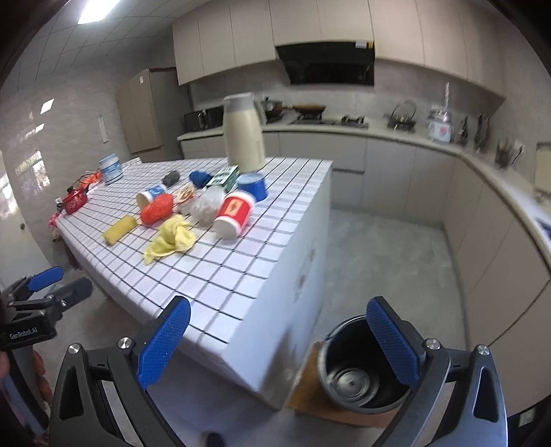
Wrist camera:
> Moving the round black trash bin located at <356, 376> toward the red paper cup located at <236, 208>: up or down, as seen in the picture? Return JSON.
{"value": "up"}
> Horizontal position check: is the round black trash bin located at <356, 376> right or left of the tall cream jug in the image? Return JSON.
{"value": "right"}
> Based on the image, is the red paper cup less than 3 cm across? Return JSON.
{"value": false}
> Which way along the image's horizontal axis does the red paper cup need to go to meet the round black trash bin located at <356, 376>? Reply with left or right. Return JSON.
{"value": "right"}
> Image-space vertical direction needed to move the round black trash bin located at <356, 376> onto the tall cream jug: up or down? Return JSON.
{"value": "up"}
